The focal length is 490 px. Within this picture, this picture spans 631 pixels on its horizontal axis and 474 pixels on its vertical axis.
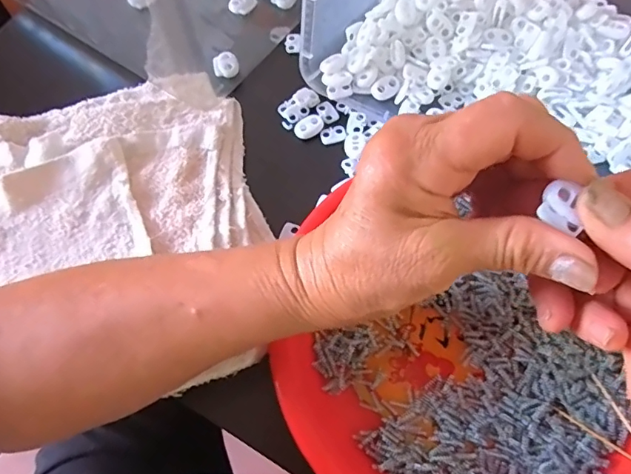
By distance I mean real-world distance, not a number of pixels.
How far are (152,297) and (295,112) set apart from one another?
7.48 inches

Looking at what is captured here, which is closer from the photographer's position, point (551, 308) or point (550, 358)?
point (551, 308)

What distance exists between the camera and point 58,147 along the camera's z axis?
32.9cm

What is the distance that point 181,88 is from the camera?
0.366 meters

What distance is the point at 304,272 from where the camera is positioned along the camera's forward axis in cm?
22.1

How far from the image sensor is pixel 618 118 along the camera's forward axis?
0.331 metres

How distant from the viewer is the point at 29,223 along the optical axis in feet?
1.021

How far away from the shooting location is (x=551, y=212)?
0.628 ft

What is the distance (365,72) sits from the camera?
1.156 feet

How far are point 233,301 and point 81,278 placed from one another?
0.273 feet

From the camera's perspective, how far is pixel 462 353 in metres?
0.288

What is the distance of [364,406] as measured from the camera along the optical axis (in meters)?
0.279

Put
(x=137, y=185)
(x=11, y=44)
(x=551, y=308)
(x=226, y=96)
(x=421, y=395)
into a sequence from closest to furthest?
(x=551, y=308)
(x=421, y=395)
(x=137, y=185)
(x=226, y=96)
(x=11, y=44)

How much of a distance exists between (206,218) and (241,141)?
0.071 metres

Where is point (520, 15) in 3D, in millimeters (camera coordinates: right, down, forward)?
(149, -160, 356)

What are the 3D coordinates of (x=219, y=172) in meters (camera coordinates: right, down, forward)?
(-0.065, -0.044, 0.332)

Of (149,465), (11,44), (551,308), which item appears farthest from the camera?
(149,465)

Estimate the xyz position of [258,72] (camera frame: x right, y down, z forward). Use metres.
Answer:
(-0.044, -0.129, 0.384)

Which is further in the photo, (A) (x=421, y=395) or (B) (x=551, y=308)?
(A) (x=421, y=395)

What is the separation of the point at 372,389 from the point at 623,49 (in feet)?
0.950

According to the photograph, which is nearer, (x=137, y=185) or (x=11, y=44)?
(x=137, y=185)

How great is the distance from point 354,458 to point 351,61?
0.862ft

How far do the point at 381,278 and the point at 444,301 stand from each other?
118 mm
